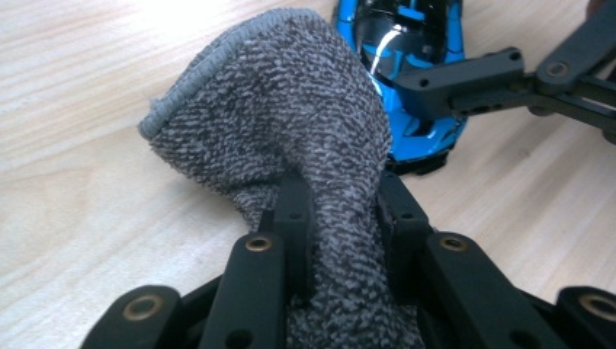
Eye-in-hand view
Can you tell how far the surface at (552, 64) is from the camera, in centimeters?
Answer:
9.8 cm, roughly.
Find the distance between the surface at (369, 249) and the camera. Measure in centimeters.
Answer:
7.1 cm.
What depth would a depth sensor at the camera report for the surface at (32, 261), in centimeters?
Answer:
I'd estimate 10.5 cm.
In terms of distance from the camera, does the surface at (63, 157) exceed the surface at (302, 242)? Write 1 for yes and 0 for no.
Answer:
1
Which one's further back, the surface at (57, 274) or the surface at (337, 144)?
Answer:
That would be the surface at (57, 274).
